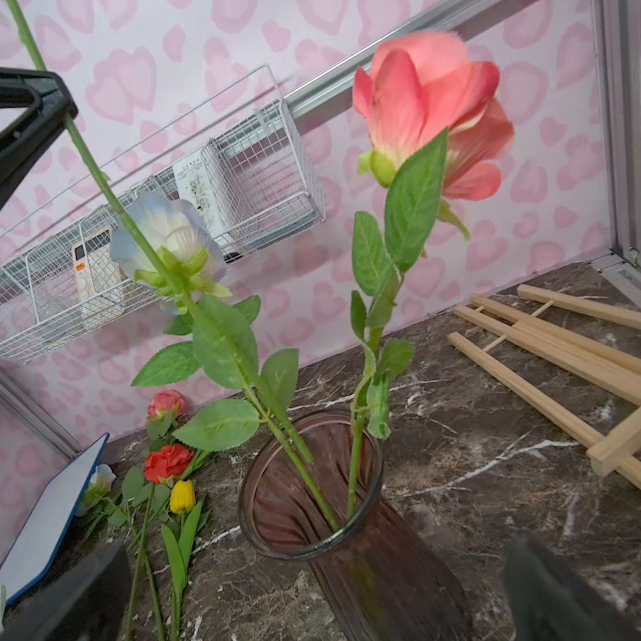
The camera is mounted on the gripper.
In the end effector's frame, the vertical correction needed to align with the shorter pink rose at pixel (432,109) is 98 mm up.
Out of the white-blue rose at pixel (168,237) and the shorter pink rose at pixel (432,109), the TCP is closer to the shorter pink rose.
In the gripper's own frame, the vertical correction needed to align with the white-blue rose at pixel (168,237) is 28 mm up.
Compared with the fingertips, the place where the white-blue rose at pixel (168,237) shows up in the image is higher.
